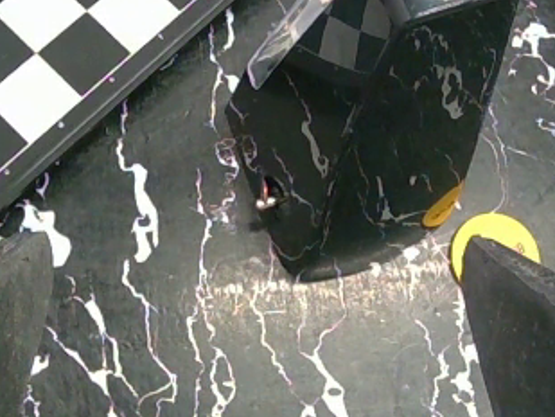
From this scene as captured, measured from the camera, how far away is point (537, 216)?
389mm

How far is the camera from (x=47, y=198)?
0.368 meters

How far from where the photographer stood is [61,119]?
0.357 metres

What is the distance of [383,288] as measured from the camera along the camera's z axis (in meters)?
0.372

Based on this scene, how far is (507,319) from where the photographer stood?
138mm

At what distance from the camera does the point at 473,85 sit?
0.234 metres

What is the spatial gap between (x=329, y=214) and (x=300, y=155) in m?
0.027

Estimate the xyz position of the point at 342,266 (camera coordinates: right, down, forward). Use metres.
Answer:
(0.034, 0.030, 0.370)

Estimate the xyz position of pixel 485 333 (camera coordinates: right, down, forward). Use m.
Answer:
(0.043, 0.025, 0.146)

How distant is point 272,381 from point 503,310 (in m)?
0.232

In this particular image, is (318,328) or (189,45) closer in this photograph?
(318,328)

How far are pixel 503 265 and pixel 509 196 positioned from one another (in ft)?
0.869

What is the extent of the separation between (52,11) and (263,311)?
0.194 metres

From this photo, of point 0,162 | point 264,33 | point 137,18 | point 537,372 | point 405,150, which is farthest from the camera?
point 264,33

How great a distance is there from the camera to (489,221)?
38.3 centimetres

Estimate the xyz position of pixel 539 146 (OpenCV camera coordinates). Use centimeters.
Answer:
(14.8, -3.5, 39.9)

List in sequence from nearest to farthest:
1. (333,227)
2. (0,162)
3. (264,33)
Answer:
1. (333,227)
2. (0,162)
3. (264,33)

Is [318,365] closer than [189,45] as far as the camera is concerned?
Yes

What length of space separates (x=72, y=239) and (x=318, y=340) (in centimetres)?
13.7

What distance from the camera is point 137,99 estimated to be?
38.5 centimetres

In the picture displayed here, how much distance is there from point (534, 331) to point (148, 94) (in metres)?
0.296

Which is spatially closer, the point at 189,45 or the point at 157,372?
the point at 157,372

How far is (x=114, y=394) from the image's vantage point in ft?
1.143
